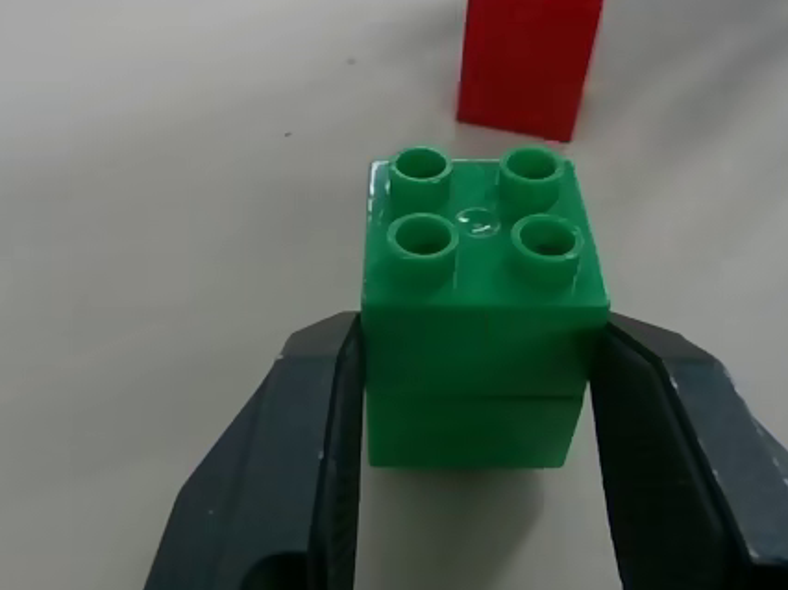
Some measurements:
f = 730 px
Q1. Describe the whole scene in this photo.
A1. Two dark gripper jaws are on either side of a green plastic toy block stack with four hollow round studs on top. Behind it, another block is partly visible at the top edge. The background is a plain, pale surface with soft shadows.

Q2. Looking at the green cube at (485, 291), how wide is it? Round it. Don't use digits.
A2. Three centimetres.

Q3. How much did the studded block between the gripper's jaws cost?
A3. Can't tell from the photo

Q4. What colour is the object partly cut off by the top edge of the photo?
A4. Red

